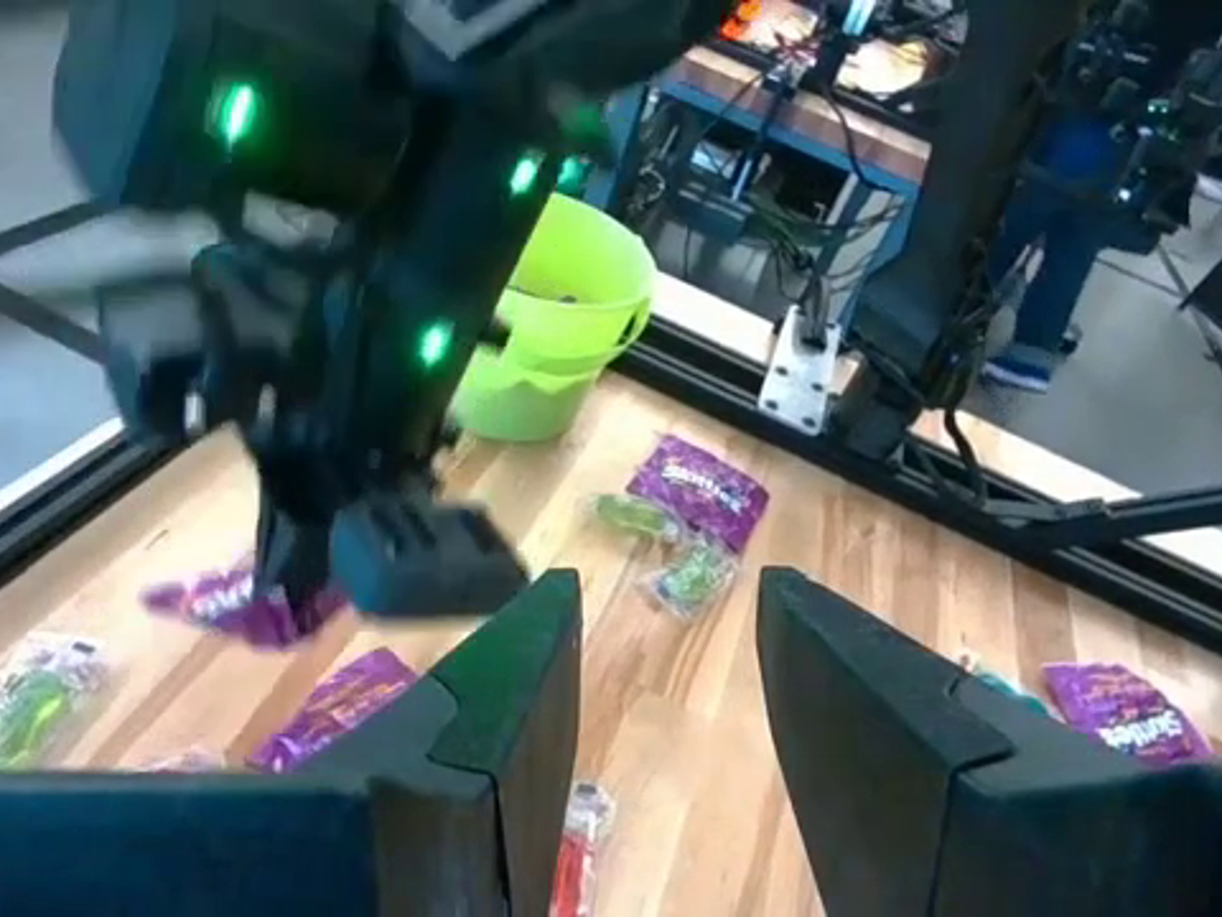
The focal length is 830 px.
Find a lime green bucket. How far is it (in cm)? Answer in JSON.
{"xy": [574, 309], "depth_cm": 45.6}
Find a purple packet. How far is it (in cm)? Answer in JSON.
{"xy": [1116, 709], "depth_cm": 49.7}
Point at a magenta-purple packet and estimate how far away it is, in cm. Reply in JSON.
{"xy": [686, 480], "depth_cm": 55.1}
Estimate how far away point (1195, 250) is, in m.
4.146
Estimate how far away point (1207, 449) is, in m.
2.990
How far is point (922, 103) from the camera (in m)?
1.599
